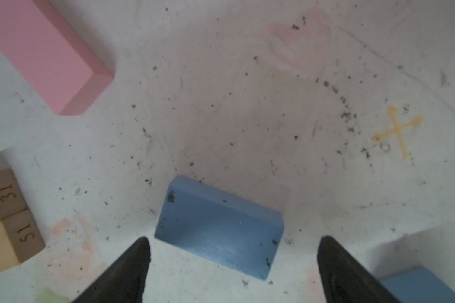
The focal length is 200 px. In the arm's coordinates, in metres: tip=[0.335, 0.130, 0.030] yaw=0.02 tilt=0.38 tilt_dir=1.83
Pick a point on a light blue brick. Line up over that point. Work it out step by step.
Light blue brick: at (218, 226)
Going straight down, the gripper lands at: (233, 240)
Gap right in the picture ≈ -0.007 m
Gap up in the picture ≈ 0.007 m
Picture right, in the arm's axes = (cos(yaw), sin(yaw)) = (cos(0.02), sin(0.02)) = (1.000, 0.020)
Picture up, in the arm's axes = (-sin(yaw), cos(yaw)) = (-0.020, 1.000)
Move = gap right × picture right + gap up × picture up = -0.007 × (1.000, 0.020) + 0.007 × (-0.020, 1.000) = (-0.007, 0.007) m
New position = tip + move = (0.335, 0.130) + (-0.007, 0.007) = (0.328, 0.137) m
Distance to move = √((-0.007)² + 0.007²) = 0.010 m
Lined up already (within 0.02 m)? 0.010 < 0.02, so yes
